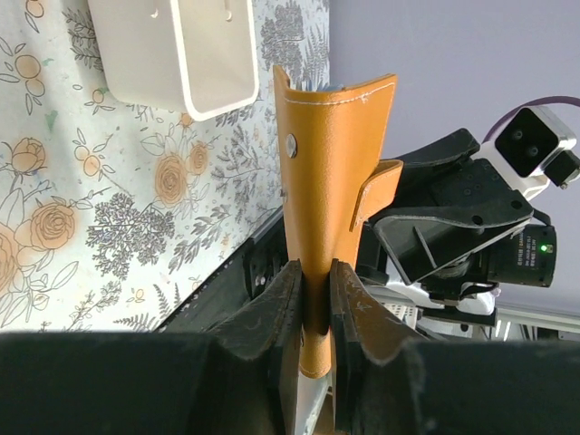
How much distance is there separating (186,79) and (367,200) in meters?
0.132

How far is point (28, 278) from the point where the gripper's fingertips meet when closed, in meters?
0.163

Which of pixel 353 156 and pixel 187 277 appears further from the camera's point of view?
pixel 187 277

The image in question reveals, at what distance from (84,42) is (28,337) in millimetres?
246

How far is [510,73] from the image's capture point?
0.638 m

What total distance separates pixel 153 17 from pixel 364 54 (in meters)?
0.575

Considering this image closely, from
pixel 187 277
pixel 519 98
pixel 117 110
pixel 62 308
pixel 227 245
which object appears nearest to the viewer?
pixel 62 308

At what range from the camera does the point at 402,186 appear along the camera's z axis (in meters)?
0.273

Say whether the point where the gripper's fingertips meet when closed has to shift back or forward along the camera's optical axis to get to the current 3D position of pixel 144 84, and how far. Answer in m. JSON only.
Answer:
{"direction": "forward", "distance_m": 0.084}

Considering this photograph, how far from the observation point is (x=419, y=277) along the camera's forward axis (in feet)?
0.881

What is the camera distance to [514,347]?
0.031 m

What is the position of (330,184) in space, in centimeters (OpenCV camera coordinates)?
(1.2, -1.0, 11.4)

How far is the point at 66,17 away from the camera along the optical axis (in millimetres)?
222

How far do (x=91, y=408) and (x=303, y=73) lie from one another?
60.2 centimetres

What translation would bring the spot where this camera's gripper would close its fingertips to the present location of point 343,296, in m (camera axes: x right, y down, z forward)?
(0.003, 0.001, -0.046)

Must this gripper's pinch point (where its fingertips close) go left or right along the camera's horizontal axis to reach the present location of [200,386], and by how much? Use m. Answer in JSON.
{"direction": "left", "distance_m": 0.019}

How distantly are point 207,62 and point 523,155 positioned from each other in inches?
9.80

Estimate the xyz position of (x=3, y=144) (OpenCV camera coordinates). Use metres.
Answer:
(-0.137, -0.035, 0.198)

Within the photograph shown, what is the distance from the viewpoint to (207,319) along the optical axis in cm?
39.1

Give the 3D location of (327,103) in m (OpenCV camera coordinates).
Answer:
(0.010, -0.030, 0.104)

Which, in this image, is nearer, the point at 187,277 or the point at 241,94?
the point at 241,94

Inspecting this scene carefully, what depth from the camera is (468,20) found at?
0.631 metres

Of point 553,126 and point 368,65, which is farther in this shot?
point 368,65

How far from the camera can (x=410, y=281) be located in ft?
0.881

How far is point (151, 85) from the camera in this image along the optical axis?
230 mm

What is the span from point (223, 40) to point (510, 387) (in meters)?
0.307

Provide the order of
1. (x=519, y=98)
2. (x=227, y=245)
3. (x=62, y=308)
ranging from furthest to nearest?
1. (x=519, y=98)
2. (x=227, y=245)
3. (x=62, y=308)
